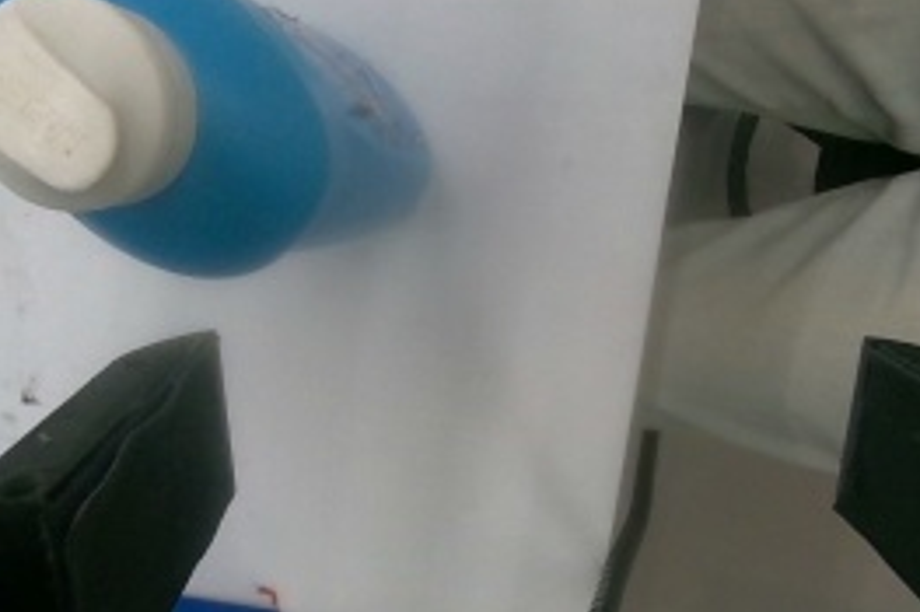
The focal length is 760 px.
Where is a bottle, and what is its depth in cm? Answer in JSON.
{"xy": [173, 117], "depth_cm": 11.3}
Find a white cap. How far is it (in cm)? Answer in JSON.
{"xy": [75, 89], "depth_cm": 10.4}
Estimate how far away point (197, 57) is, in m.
0.123
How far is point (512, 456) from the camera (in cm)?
31.9
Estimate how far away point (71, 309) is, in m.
0.320
